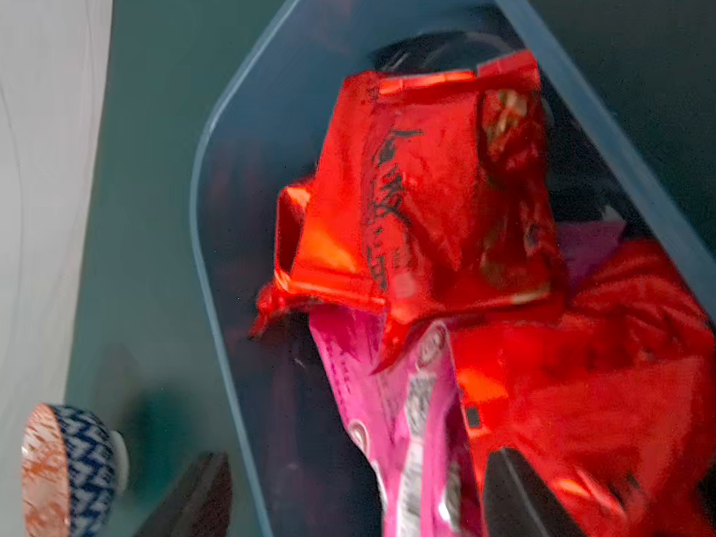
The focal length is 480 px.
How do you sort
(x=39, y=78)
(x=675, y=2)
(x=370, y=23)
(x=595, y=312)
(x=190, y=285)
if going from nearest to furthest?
(x=595, y=312) < (x=675, y=2) < (x=370, y=23) < (x=190, y=285) < (x=39, y=78)

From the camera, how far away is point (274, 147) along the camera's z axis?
22.7cm

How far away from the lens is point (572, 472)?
105mm

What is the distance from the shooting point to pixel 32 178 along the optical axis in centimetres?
45.3

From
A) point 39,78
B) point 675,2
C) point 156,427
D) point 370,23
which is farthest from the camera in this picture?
point 39,78

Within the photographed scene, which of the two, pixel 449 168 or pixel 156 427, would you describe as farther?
pixel 156 427

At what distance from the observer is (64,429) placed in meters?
0.38

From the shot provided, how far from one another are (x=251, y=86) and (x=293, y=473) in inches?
5.90

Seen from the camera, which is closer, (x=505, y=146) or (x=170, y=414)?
(x=505, y=146)

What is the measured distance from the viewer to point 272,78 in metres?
0.20

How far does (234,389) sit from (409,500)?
0.09m

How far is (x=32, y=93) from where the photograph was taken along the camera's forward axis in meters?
0.43

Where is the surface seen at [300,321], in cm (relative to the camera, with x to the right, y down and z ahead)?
(-2.8, 2.3, 22.9)

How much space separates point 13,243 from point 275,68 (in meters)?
0.41

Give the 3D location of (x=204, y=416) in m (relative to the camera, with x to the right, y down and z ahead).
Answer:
(-0.102, 0.090, 0.319)

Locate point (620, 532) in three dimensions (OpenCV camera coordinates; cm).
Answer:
(5.0, 4.7, 10.1)

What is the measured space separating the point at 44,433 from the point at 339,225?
0.36 metres

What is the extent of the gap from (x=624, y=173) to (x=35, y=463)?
1.571 feet

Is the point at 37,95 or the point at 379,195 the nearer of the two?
the point at 379,195

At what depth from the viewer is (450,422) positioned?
12.8 centimetres

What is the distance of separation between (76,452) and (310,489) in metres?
0.27

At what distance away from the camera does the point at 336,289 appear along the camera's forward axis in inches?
6.62

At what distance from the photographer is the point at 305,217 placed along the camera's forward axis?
18.1 cm
